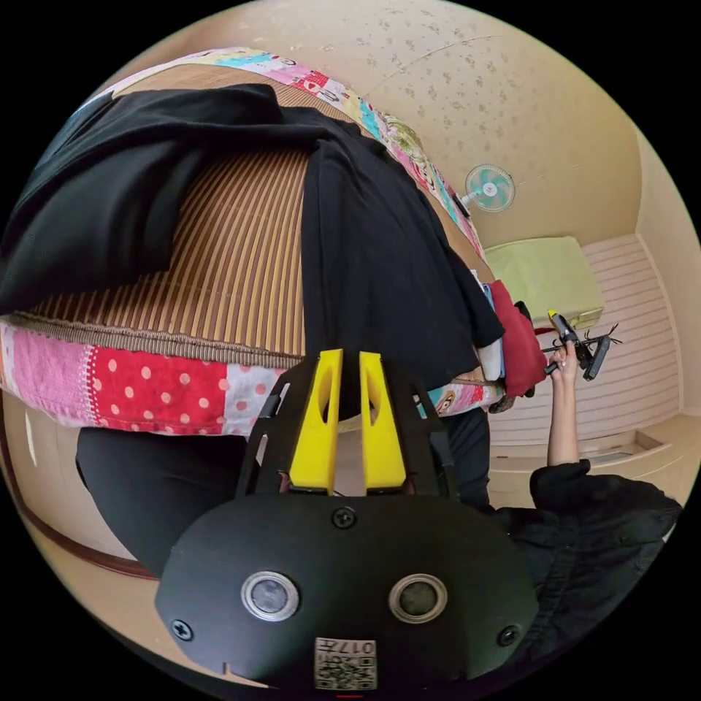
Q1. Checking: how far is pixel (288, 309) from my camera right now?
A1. 22.4 centimetres

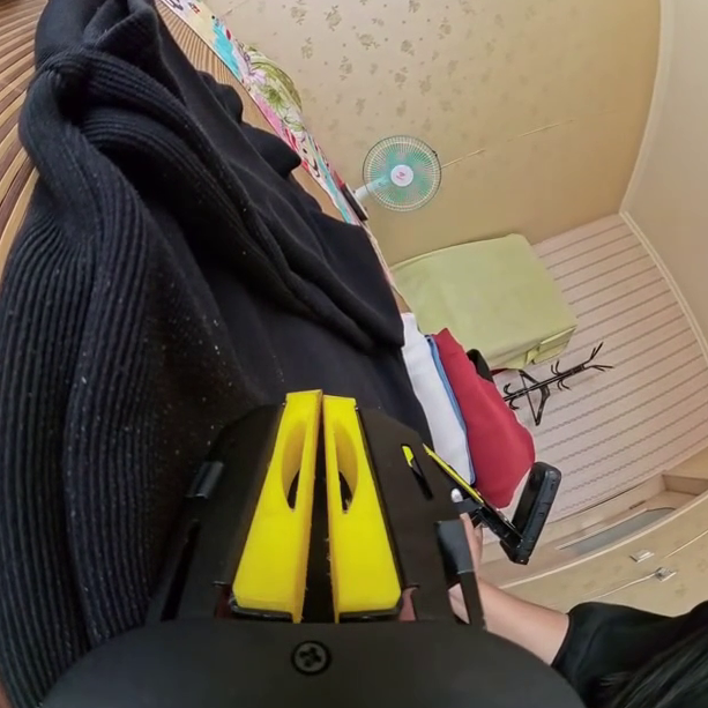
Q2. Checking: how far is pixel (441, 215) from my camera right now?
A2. 264.7 centimetres

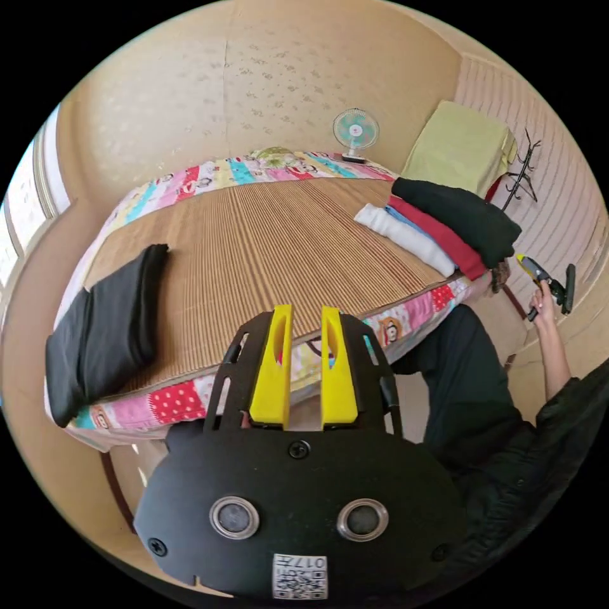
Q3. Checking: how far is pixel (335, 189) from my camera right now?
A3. 90.4 centimetres

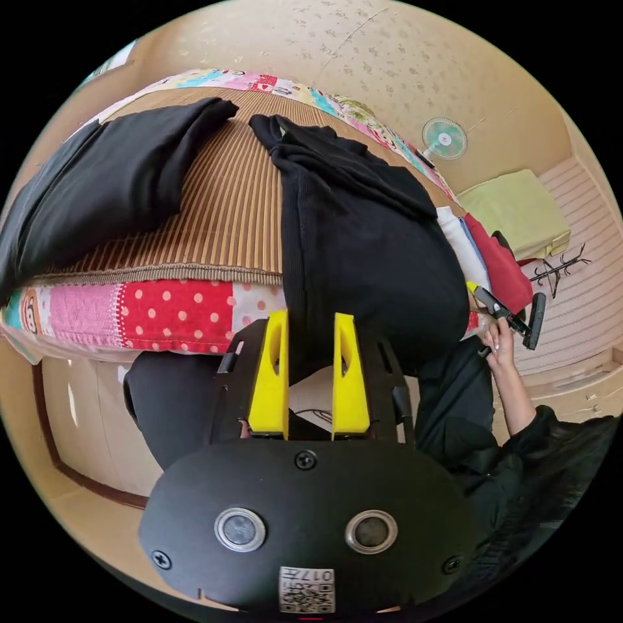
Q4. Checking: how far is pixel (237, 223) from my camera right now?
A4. 21.5 centimetres

